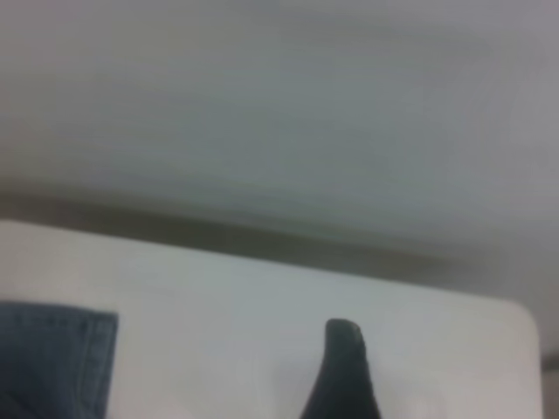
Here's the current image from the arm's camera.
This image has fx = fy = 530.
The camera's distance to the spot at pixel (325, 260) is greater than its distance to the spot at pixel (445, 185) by 19 cm.
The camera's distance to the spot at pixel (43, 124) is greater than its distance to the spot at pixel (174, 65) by 10 cm.
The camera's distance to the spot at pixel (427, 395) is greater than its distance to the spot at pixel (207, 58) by 14 cm.
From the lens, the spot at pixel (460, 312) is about 56 cm away.
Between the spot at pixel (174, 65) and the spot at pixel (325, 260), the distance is 37 cm.
